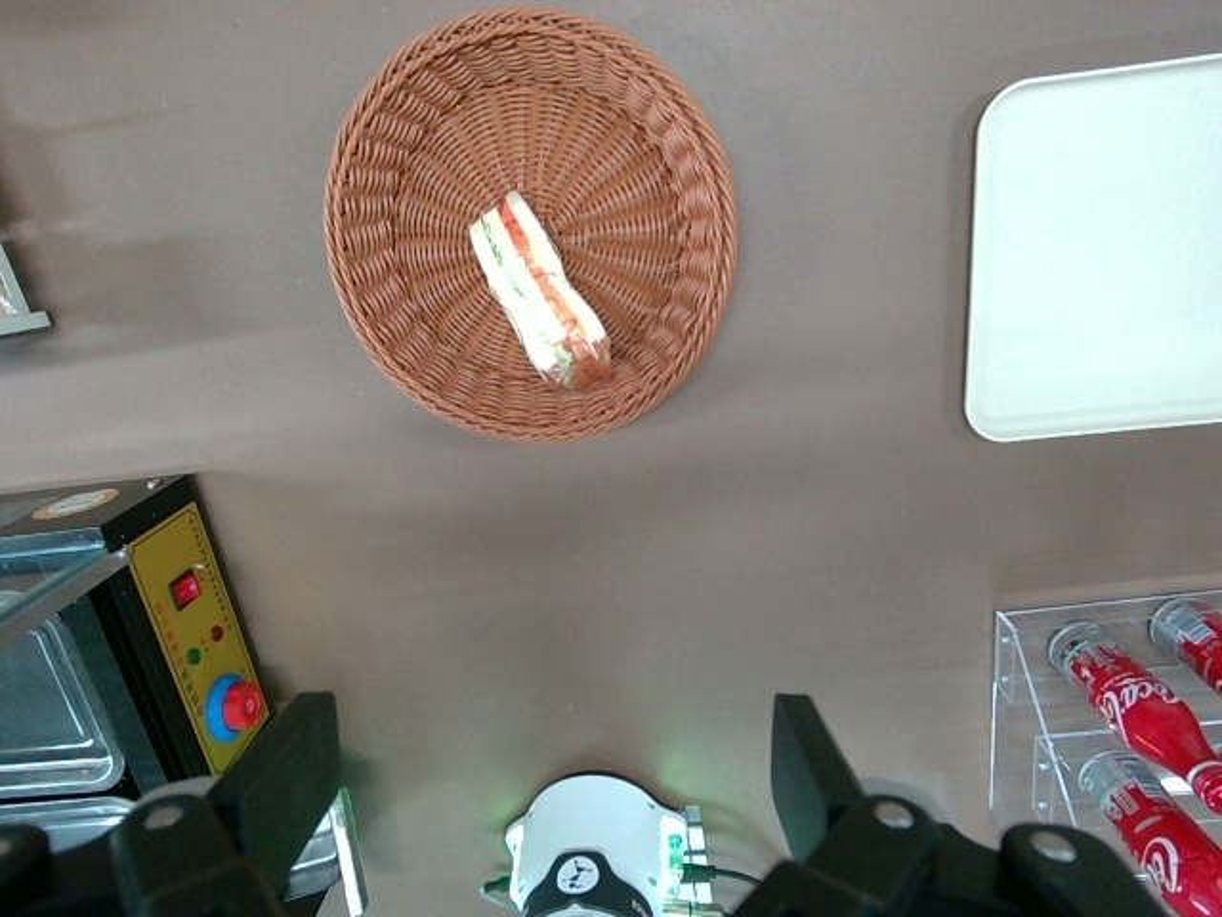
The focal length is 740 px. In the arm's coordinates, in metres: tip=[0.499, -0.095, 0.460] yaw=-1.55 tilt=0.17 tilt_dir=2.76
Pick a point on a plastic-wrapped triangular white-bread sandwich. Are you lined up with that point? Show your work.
Plastic-wrapped triangular white-bread sandwich: at (562, 335)
Spot straight below the gripper: (634, 359)
Error right in the image ≈ -0.043 m
Error up in the image ≈ 0.033 m
Image right, in the arm's axes = (cos(yaw), sin(yaw)) = (cos(-1.55), sin(-1.55)) = (0.021, -1.000)
Image up, in the arm's axes = (-sin(yaw), cos(yaw)) = (1.000, 0.021)
Move = error right × image right + error up × image up = -0.043 × (0.021, -1.000) + 0.033 × (1.000, 0.021) = (0.032, 0.044) m
Goal = tip + move = (0.499, -0.095) + (0.032, 0.044) = (0.531, -0.051) m
Length of the move = √(0.032² + 0.044²) = 0.054 m
Lined up (within 0.02 m)? 0.054 ≥ 0.02, so no
